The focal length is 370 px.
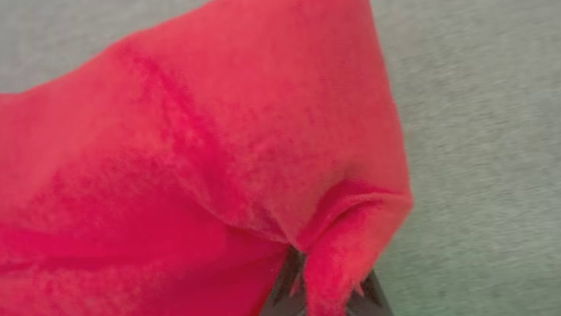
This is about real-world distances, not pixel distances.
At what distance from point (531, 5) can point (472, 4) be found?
23 millimetres

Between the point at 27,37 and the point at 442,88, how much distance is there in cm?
19.1

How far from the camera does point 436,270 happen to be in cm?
12.3

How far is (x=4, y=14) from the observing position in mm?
200

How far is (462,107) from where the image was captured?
0.138 metres

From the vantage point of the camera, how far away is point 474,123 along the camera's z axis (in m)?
0.135

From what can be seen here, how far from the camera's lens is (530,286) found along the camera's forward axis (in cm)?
11.5

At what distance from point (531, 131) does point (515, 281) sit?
5.5 cm

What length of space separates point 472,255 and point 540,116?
0.059m

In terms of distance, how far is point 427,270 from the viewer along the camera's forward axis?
124mm

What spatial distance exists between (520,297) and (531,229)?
0.024m

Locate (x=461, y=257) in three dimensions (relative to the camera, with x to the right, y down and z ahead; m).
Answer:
(0.063, 0.034, 0.123)

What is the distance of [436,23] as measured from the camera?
15.1 cm

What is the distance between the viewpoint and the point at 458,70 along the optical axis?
0.467 feet

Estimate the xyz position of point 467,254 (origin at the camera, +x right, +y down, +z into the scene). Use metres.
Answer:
(0.065, 0.033, 0.122)

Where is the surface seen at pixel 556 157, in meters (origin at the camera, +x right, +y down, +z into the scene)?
(0.100, 0.000, 0.125)

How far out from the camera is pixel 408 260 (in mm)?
126

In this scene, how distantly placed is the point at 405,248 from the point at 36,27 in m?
0.196
